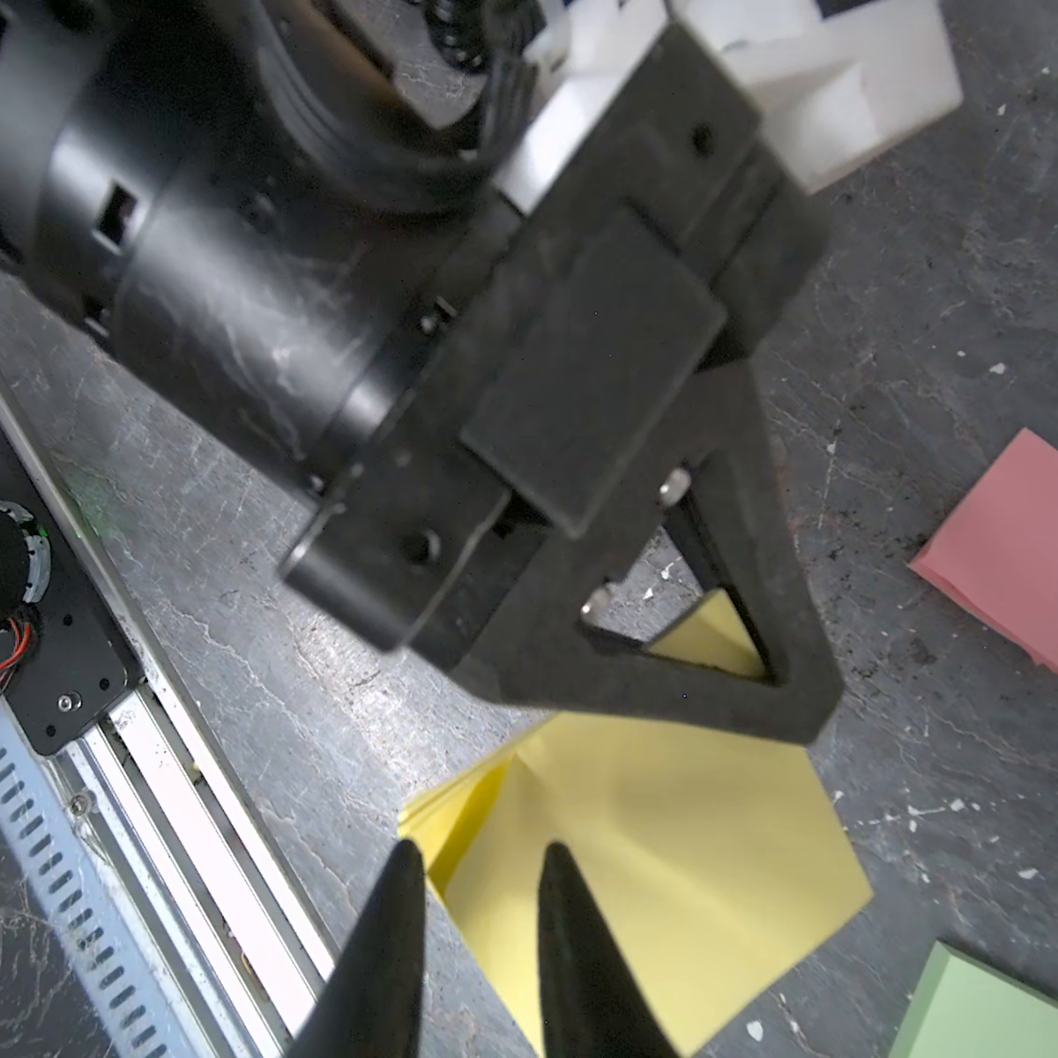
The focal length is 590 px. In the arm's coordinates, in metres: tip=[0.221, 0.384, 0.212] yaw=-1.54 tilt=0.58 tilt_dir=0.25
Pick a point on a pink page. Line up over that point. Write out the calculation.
Pink page: pixel (1044, 553)
Spot straight below the gripper: (548, 686)
Gap right in the image ≈ 0.219 m
Gap up in the image ≈ 0.060 m
Image right, in the arm's axes = (cos(yaw), sin(yaw)) = (cos(-1.54), sin(-1.54)) = (0.031, -1.000)
Image up, in the arm's axes = (-sin(yaw), cos(yaw)) = (1.000, 0.031)
Move = gap right * image right + gap up * image up = 0.219 * (0.031, -1.000) + 0.060 * (1.000, 0.031) = (0.067, -0.217) m
New position = tip + move = (0.221, 0.384) + (0.067, -0.217) = (0.288, 0.167) m
Length of the move = sqrt(0.067^2 + (-0.217)^2) = 0.227 m
Lined up before moving (within 0.02 m)? 0.227 >= 0.02, so no
